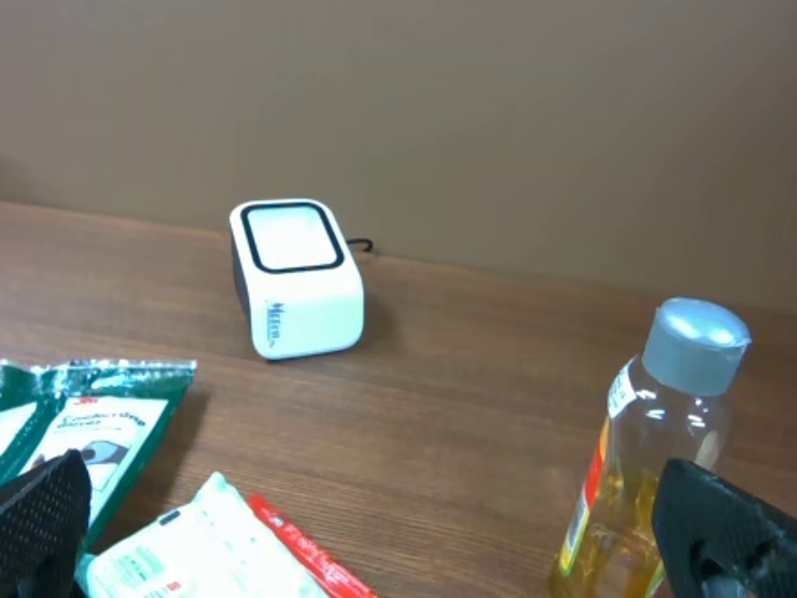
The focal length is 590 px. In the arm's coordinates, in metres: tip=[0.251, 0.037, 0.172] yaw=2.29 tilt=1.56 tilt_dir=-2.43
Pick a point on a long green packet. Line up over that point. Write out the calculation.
Long green packet: pixel (94, 407)
Going straight down, the gripper lands: below the picture
Gap right in the picture ~ -0.152 m
Gap up in the picture ~ 0.206 m
Picture right, in the arm's axes = (cos(yaw), sin(yaw)) = (cos(2.29), sin(2.29)) = (-0.659, 0.752)
Picture up, in the arm's axes = (-sin(yaw), cos(yaw)) = (-0.752, -0.659)
Move = gap right * picture right + gap up * picture up = -0.152 * (-0.659, 0.752) + 0.206 * (-0.752, -0.659) = (-0.055, -0.250) m
Target = tip + move = (0.251, 0.037) + (-0.055, -0.250) = (0.196, -0.213) m
Length of the move = sqrt((-0.055)**2 + (-0.250)**2) = 0.256 m
Lined up already (within 0.02 m)? 0.256 >= 0.02, so no
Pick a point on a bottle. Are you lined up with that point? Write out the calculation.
Bottle: pixel (669, 418)
Going straight down, the gripper lands: below the picture
Gap right in the picture ~ 0.116 m
Gap up in the picture ~ 0.102 m
Picture right, in the arm's axes = (cos(yaw), sin(yaw)) = (cos(2.29), sin(2.29)) = (-0.659, 0.752)
Picture up, in the arm's axes = (-sin(yaw), cos(yaw)) = (-0.752, -0.659)
Move = gap right * picture right + gap up * picture up = 0.116 * (-0.659, 0.752) + 0.102 * (-0.752, -0.659) = (-0.153, 0.020) m
Target = tip + move = (0.251, 0.037) + (-0.153, 0.020) = (0.098, 0.057) m
Length of the move = sqrt((-0.153)**2 + 0.020**2) = 0.154 m
Lined up (within 0.02 m)? 0.154 >= 0.02, so no
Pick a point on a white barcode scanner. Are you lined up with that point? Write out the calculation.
White barcode scanner: pixel (295, 266)
Going straight down, the gripper lands: below the picture
Gap right in the picture ~ -0.051 m
Gap up in the picture ~ 0.335 m
Picture right, in the arm's axes = (cos(yaw), sin(yaw)) = (cos(2.29), sin(2.29)) = (-0.659, 0.752)
Picture up, in the arm's axes = (-sin(yaw), cos(yaw)) = (-0.752, -0.659)
Move = gap right * picture right + gap up * picture up = -0.051 * (-0.659, 0.752) + 0.335 * (-0.752, -0.659) = (-0.218, -0.259) m
Target = tip + move = (0.251, 0.037) + (-0.218, -0.259) = (0.033, -0.222) m
Length of the move = sqrt((-0.218)**2 + (-0.259)**2) = 0.339 m
Lined up (within 0.02 m)? 0.339 >= 0.02, so no
